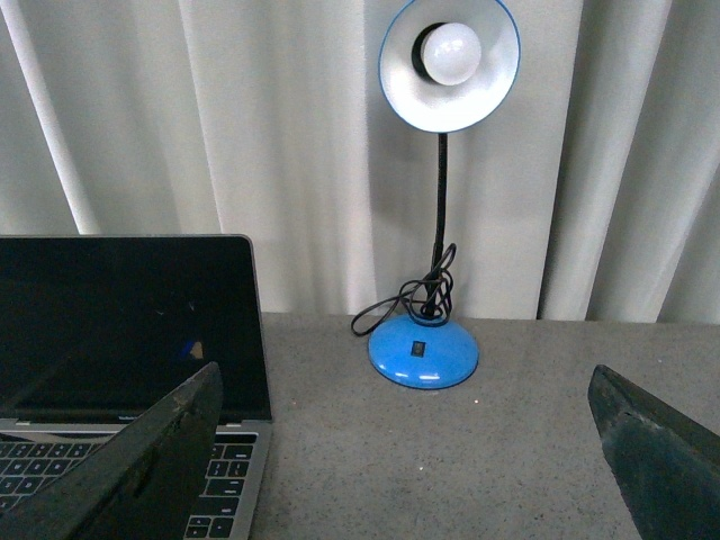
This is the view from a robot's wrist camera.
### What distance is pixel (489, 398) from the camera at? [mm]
About 503 mm from the camera.

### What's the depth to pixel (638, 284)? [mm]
About 601 mm from the camera.

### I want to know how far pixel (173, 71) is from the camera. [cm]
It's roughly 51.5 cm from the lens.

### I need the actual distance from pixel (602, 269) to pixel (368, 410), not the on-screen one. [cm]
That's roughly 38.1 cm.

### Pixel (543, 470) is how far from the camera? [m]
0.423 m, roughly.

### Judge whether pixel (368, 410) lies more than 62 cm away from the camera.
nope

